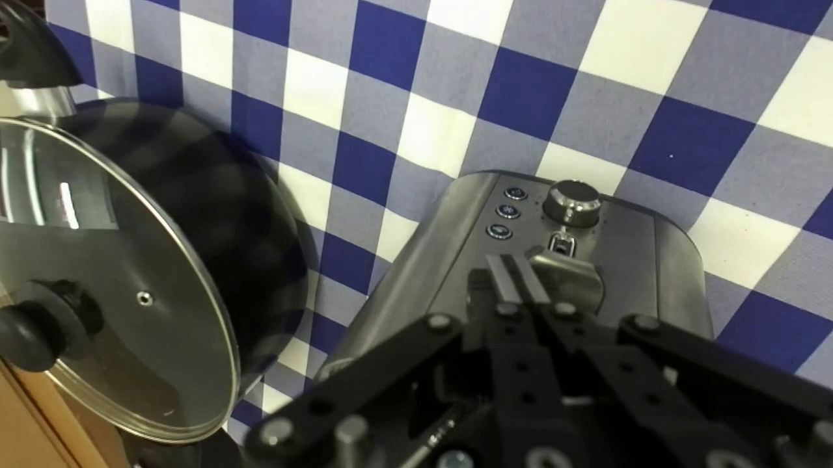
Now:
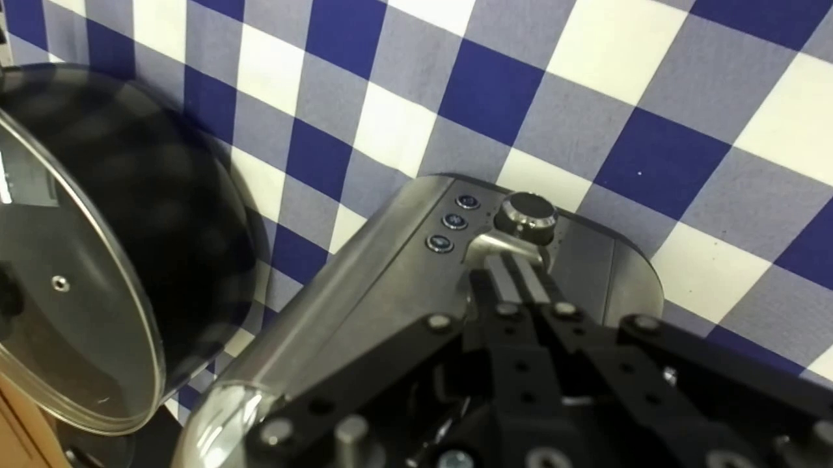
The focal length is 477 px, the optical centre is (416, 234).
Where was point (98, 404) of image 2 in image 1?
[165, 417]
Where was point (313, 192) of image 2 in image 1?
[359, 200]
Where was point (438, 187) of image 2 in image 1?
[484, 183]
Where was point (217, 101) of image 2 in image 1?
[264, 122]
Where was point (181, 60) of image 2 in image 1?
[228, 86]
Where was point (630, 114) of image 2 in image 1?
[660, 103]
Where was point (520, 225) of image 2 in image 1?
[570, 208]
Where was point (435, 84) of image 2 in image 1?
[473, 90]
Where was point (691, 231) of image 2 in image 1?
[723, 205]
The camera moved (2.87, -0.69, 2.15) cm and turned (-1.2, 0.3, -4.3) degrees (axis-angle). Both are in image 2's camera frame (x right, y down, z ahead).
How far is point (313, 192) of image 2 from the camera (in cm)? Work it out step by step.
In image 1: (359, 200)
Lens distortion: small
Without the rotation = (359, 200) rotated by (1.2, -0.3, 4.3) degrees = (359, 186)
Disparity in x = 359 - 313 = 46 px
Pixels from centre = 359 - 416 = -57 px
Depth = (focal length * move right - pixels from centre * move ahead) / disparity = (477 * 2.87 - (-57) * 2.15) / 46 = (1368.99 - (-122.55)) / 46 = 1491.54 / 46 = 32.4 cm
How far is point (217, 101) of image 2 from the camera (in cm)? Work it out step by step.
In image 1: (264, 122)
Lens distortion: small
Without the rotation = (264, 122) rotated by (1.2, -0.3, 4.3) degrees = (270, 100)
Disparity in x = 270 - 217 = 53 px
Pixels from centre = 270 - 416 = -146 px
Depth = (focal length * move right - pixels from centre * move ahead) / disparity = (477 * 2.87 - (-146) * 2.15) / 53 = (1368.99 - (-313.9)) / 53 = 1682.89 / 53 = 31.8 cm
